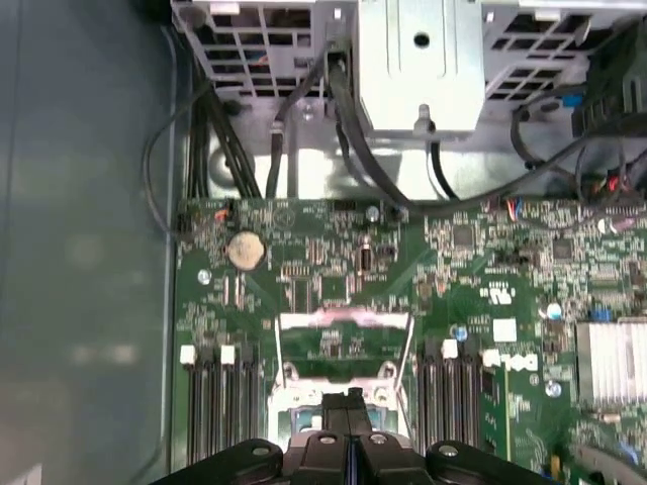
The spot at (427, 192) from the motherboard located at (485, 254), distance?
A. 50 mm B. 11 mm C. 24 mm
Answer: A
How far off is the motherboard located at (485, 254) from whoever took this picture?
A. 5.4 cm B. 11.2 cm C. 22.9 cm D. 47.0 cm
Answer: C
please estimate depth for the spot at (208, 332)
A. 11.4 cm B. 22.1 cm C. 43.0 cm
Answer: B
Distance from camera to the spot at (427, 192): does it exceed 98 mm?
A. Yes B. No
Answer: A
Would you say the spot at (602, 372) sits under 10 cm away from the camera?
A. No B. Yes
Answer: A
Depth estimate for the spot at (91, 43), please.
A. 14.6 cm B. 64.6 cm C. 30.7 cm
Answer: A
